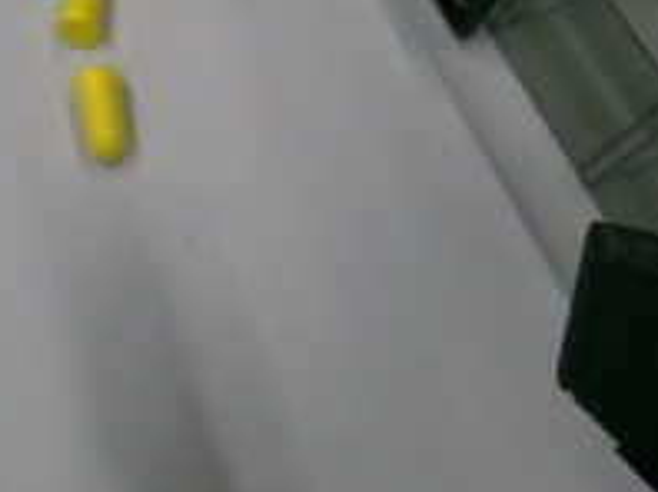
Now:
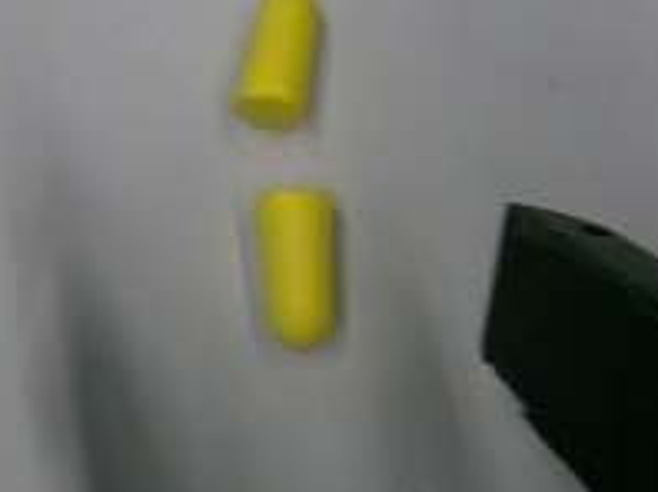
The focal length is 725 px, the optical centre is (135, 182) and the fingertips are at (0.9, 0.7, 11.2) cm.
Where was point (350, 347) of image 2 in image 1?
[142, 163]
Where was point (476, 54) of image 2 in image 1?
out of view
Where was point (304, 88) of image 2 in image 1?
[98, 16]
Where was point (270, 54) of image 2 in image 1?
out of view
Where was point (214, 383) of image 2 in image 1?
[58, 196]
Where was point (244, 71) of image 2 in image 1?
[60, 11]
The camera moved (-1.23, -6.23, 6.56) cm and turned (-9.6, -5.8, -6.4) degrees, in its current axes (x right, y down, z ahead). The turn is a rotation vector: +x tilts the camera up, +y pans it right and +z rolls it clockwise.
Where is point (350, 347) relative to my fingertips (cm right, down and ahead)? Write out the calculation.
Match in image 1: (142, 163)
Lens distortion: small
Corrected for the turn = (142, 163) rotated by (9.6, 5.8, 6.4) degrees = (226, 44)
Disparity in y = 44 - 347 = -303 px
Pixels from centre = 44 - 182 = -138 px
Depth = (focal length * move down - pixels from centre * move ahead) / disparity = (725 * (-6.23) - (-138) * 6.56) / (-303) = (-4516.75 - (-905.28)) / (-303) = -3611.47 / (-303) = 11.9 cm
Right of the camera = (x - centre x) * depth / focal length = (350 - 135) * 11.9 / 725 = 3.5 cm
Down from the camera = (y - centre y) * depth / focal length = (347 - 182) * 11.9 / 725 = 2.7 cm
Offset = (right, down, depth) - fingertips = (3.5, 2.7, 11.9) - (0.9, 0.7, 11.2) = (2.6, 2.0, 0.7) cm
If I closed now, would that point be between the fingertips? no
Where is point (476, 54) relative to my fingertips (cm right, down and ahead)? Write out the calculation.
Match in image 1: out of view, so can't triangulate
Estimated depth ≈ 12.9 cm
Right of the camera = (x - centre x) * depth / focal length = (476 - 135) * 12.9 / 725 = 6.1 cm
Down from the camera = (y - centre y) * depth / focal length = (54 - 182) * 12.9 / 725 = -2.3 cm
Offset = (right, down, depth) - fingertips = (6.1, -2.3, 12.9) - (0.9, 0.7, 11.2) = (5.2, -3.0, 1.7) cm
If I closed now, would that point be between the fingertips? no
